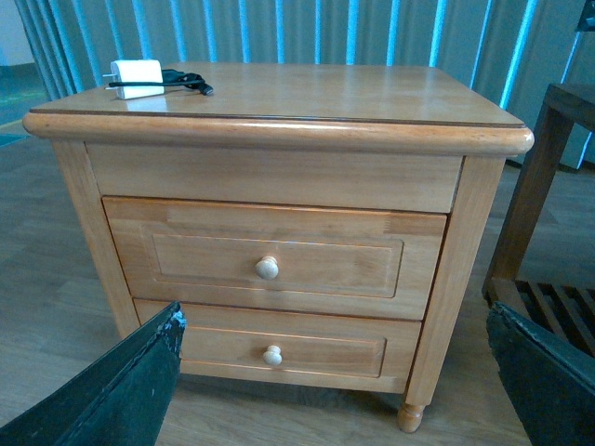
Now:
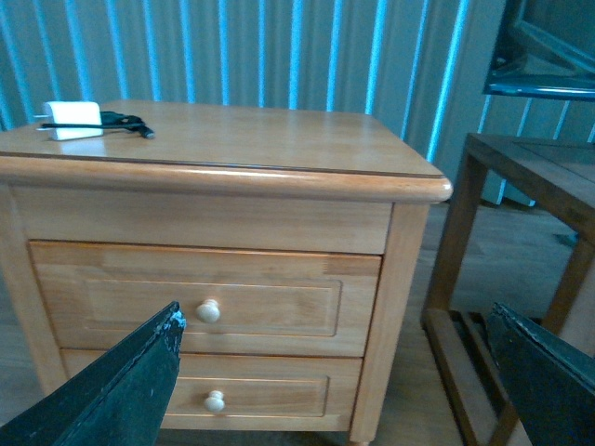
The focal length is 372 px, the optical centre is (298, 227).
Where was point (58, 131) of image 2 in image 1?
[124, 90]
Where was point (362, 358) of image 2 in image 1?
[421, 321]
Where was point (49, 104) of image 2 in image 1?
[115, 63]
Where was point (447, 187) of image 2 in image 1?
[528, 137]
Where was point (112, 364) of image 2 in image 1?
on the gripper
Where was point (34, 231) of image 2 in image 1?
[107, 187]
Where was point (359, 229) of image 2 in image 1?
[424, 186]
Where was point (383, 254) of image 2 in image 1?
[450, 212]
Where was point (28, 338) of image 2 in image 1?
[105, 288]
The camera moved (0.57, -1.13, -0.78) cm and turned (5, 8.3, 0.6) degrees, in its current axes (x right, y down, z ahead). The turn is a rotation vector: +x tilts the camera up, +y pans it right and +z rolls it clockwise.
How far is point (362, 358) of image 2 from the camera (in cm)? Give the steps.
Same point in image 1: (421, 321)
Lens distortion: small
Without the rotation = (421, 321) rotated by (-5, -8.3, -0.6) degrees = (367, 351)
Disparity in y = 351 − 358 = -7 px, too small to triangulate
Estimated depth ≈ 46.5 cm
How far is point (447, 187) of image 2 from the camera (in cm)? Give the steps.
Same point in image 1: (528, 137)
Lens distortion: small
Without the rotation = (528, 137) rotated by (-5, -8.3, -0.6) degrees = (455, 174)
Disparity in y = 174 − 187 = -13 px
Pixels from centre = 174 − 227 = -53 px
Depth = (focal length × move down − pixels from centre × move ahead) / disparity = (372 × (-1.13) − (-53) × (-0.78)) / (-13) = (-420.36 − 41.34) / (-13) = -461.7 / (-13) = 35.5 cm
